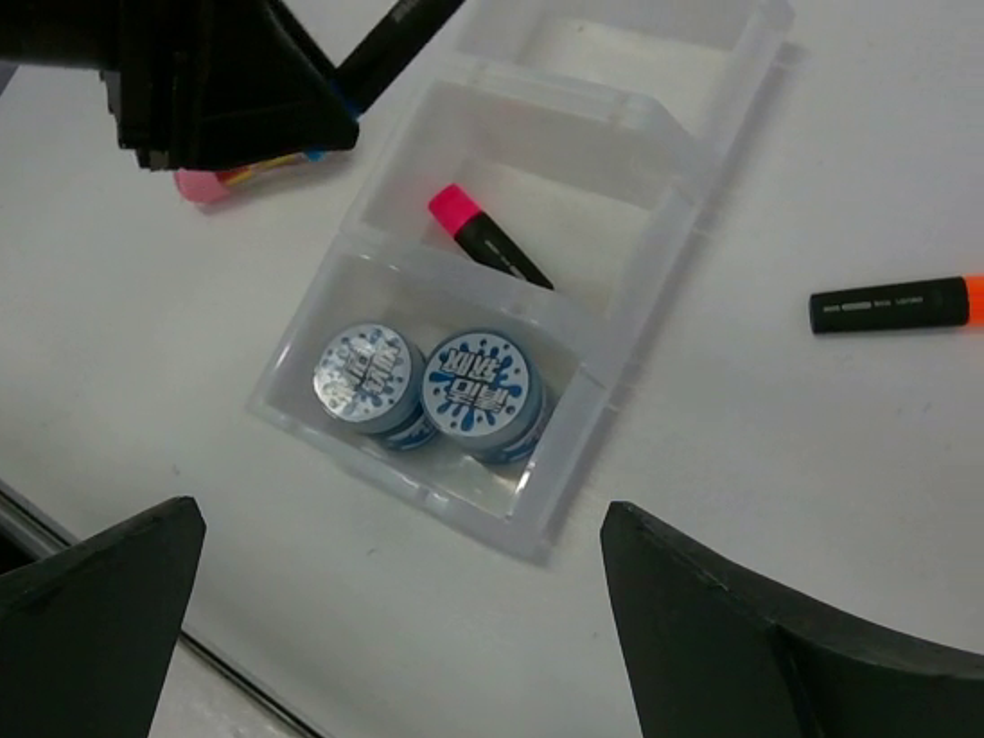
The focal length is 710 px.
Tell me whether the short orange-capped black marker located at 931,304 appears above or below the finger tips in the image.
Above
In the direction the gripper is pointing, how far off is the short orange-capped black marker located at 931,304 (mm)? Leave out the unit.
212
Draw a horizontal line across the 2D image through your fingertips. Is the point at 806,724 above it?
No
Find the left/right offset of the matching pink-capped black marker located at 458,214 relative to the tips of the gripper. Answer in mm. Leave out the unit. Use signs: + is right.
25
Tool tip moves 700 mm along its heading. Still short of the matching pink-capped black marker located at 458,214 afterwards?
No
